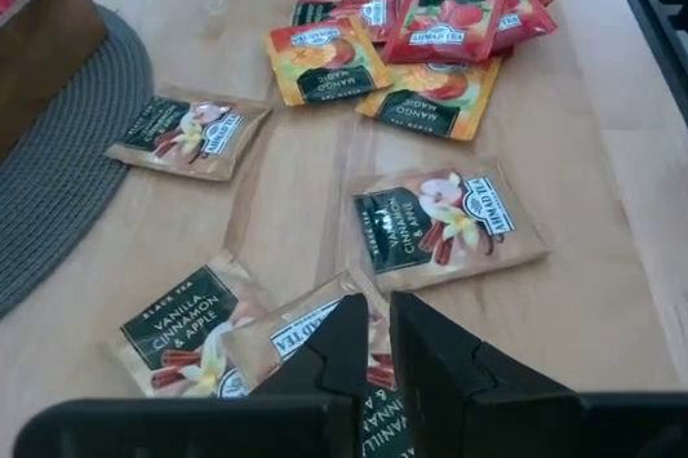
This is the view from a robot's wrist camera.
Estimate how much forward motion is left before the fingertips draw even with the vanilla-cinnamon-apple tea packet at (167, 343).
4.3 cm
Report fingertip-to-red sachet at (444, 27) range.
20.5 cm
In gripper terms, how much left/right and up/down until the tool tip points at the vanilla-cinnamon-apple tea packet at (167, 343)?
7.7 cm left; 4.3 cm down
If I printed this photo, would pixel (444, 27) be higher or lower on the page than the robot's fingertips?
higher
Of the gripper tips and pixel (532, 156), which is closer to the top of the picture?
pixel (532, 156)
